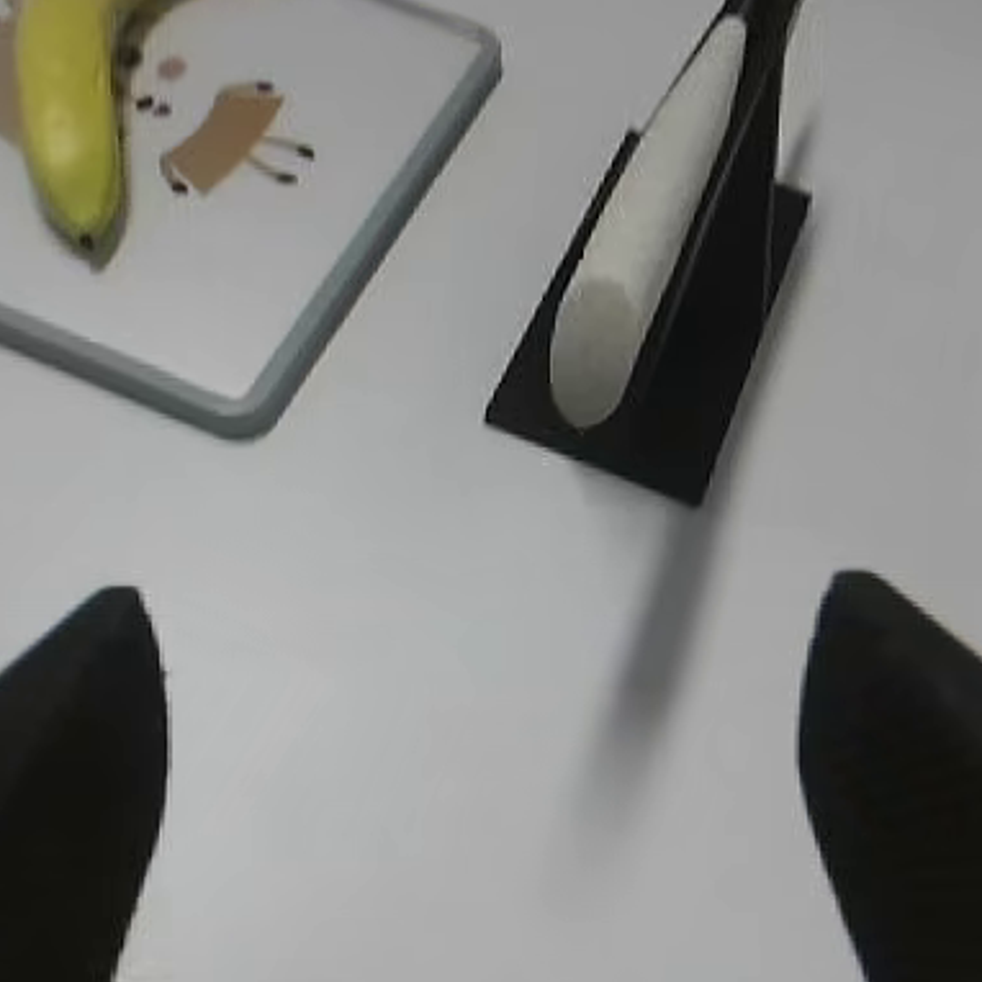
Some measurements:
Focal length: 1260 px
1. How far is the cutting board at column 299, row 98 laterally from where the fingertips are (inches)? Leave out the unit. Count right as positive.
-2.7
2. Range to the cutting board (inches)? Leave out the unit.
19.4
